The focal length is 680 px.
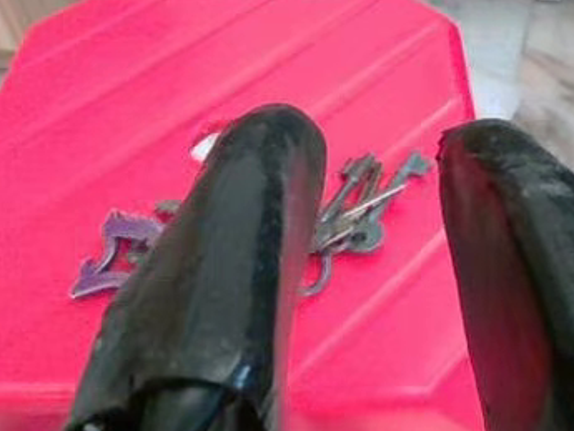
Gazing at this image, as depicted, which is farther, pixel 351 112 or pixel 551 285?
pixel 351 112

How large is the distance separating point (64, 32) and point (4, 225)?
14.2 centimetres

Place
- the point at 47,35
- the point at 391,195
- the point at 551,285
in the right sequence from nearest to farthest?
the point at 551,285
the point at 391,195
the point at 47,35

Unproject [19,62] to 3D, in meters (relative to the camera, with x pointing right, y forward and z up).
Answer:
(-0.150, 0.384, 0.086)

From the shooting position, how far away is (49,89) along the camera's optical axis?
36.7cm

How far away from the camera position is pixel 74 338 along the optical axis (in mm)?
271

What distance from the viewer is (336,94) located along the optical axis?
0.337 metres

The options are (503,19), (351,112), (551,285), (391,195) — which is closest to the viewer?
(551,285)

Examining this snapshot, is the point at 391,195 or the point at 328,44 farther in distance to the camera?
the point at 328,44

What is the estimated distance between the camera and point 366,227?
27.7cm

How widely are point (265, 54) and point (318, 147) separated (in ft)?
0.905

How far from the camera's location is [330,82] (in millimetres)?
343

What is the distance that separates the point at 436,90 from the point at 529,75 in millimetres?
714

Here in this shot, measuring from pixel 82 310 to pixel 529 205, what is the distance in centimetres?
23.8

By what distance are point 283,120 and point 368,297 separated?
0.185 meters

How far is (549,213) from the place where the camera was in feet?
0.214

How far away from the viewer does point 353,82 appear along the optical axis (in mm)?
341

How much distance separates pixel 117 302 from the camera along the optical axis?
0.223ft

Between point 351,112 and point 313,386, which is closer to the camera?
point 313,386

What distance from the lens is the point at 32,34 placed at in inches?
15.76

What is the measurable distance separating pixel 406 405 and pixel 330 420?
0.027m

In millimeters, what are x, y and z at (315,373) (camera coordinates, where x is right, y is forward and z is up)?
(11, 247, -56)

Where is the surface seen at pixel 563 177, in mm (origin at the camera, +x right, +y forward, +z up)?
(30, 70, 4)
